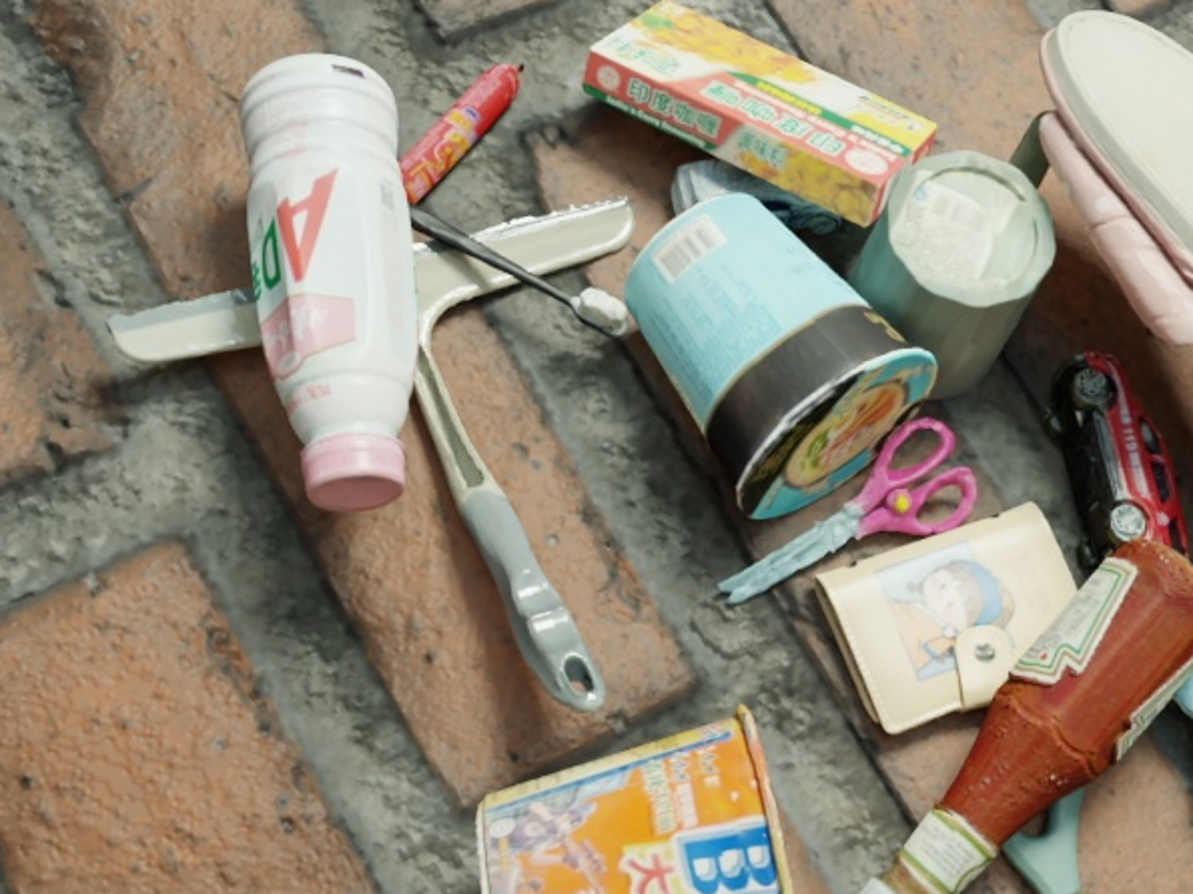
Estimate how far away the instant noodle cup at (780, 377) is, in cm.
83.9
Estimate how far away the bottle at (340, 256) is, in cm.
78.3
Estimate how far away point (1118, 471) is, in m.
0.854
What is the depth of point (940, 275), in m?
0.829
